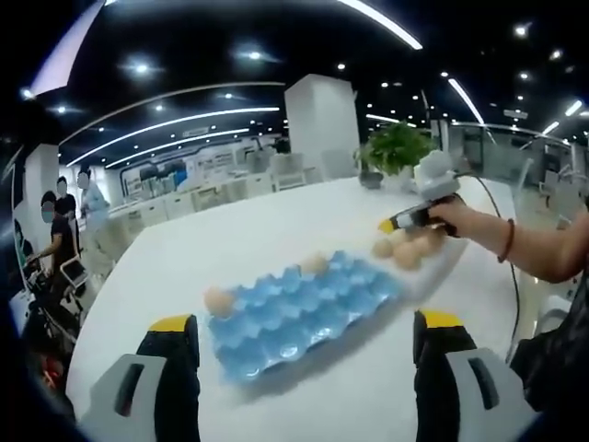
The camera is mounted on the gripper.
Work out how far the surface at (184,267) is from the camera's viewpoint. -> Its depth is about 39.5 cm.
Please give distance of the surface at (431,289) from the surface at (234,375). -> The distance is about 28.6 cm.
Tell me the distance from the viewpoint to the surface at (188,238). -> Roughly 58.7 cm.
